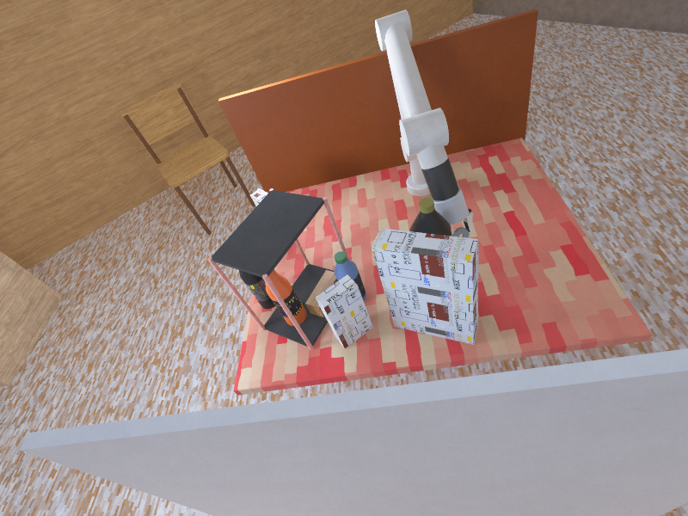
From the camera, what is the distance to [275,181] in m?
1.424

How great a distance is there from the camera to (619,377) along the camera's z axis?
341 millimetres

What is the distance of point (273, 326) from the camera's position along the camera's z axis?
1029 mm

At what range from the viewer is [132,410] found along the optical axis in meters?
1.893

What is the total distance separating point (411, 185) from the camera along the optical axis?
4.062ft

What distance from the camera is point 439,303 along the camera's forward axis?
786mm

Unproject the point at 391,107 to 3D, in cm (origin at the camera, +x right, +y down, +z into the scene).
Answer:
(15.5, -48.7, 122.4)

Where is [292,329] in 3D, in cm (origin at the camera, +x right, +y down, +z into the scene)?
(-13.6, 19.1, 100.5)

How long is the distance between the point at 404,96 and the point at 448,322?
50.9cm

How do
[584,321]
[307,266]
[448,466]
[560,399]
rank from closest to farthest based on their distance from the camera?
[560,399] < [448,466] < [584,321] < [307,266]

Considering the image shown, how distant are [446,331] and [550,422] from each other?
441mm

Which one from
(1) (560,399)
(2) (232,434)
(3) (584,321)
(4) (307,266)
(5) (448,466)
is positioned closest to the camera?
(1) (560,399)

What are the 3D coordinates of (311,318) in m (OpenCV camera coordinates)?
(-0.087, 0.163, 1.013)

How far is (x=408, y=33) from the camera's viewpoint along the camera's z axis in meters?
1.005

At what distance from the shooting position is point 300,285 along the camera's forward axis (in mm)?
1102

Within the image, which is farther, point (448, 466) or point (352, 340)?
point (352, 340)

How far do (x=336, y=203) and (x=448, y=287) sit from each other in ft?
2.261

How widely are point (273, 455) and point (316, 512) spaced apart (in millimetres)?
401

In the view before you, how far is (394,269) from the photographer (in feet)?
2.491

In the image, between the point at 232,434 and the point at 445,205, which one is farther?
the point at 445,205

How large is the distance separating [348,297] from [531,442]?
453mm

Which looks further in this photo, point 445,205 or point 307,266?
point 307,266

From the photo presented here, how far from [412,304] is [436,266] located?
0.162 meters
